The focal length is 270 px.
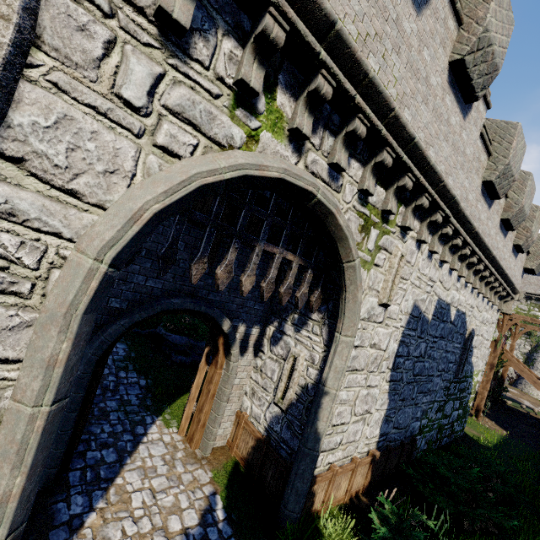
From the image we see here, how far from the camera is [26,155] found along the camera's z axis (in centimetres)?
239

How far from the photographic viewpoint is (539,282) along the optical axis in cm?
3847

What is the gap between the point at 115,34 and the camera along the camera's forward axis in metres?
2.61

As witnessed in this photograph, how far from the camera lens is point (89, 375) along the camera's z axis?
507cm

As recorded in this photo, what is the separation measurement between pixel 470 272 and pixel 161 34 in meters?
11.9

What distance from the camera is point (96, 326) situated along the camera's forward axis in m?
5.21

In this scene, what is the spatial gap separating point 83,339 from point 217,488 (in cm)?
554

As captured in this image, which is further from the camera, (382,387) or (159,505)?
(382,387)

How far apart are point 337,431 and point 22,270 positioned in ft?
22.4

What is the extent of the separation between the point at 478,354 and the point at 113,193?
1739 cm

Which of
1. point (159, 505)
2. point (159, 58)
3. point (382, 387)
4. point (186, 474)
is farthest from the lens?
point (382, 387)

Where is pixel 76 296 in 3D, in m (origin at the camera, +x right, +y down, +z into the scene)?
(-1.87, 0.26, 2.61)

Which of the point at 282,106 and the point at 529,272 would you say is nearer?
the point at 282,106

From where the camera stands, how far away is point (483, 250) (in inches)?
383

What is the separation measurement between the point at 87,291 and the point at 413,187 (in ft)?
21.7

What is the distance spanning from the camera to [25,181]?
2.42 meters

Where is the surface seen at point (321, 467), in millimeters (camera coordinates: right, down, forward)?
(1203, 4663, 6363)

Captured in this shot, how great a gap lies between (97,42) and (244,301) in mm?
5668

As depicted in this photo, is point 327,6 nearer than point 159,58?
No

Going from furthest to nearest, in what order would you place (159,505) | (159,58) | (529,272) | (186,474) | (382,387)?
(529,272) → (382,387) → (186,474) → (159,505) → (159,58)

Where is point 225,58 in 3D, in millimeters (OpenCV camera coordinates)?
(-542, -2584, 3301)

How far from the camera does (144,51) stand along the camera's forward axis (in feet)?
9.13

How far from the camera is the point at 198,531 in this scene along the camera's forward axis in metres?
5.10
